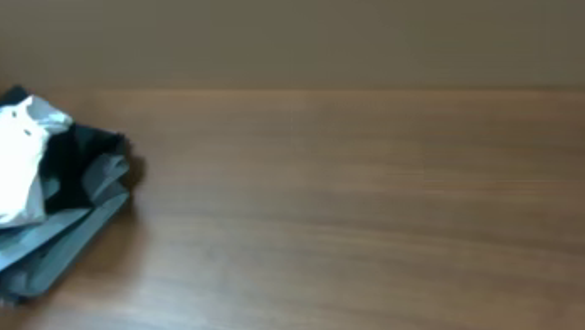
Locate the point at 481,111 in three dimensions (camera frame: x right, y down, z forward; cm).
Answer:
(23.1, -6.4, 65.9)

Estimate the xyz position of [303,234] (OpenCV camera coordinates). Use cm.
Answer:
(1.3, 7.9, 61.3)

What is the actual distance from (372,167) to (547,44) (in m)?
0.239

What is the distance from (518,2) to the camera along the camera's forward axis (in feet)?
1.889

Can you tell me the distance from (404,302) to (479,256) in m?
0.089

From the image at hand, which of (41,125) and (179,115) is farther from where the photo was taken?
(179,115)

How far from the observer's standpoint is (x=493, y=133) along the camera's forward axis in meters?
0.632

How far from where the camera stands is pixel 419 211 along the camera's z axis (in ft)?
1.933

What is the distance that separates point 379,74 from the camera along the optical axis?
72.0 cm

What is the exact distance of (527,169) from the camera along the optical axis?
586 millimetres

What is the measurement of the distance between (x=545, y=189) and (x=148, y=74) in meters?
0.605

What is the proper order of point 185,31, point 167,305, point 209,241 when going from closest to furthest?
1. point 167,305
2. point 209,241
3. point 185,31

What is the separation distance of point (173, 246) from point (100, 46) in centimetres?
37.4

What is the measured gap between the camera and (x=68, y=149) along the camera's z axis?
2.273 ft

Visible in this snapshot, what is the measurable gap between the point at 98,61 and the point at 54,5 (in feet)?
0.347

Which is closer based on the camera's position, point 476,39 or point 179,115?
point 476,39

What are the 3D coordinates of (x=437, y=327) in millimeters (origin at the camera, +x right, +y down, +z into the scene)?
(136, 151, 496)

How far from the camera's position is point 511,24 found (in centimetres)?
59.8

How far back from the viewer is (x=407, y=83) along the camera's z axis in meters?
0.718

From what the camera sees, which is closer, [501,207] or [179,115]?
[501,207]

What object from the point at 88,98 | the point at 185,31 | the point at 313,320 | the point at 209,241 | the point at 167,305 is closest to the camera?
the point at 313,320

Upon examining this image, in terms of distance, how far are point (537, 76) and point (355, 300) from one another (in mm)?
348

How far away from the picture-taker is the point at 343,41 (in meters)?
0.694
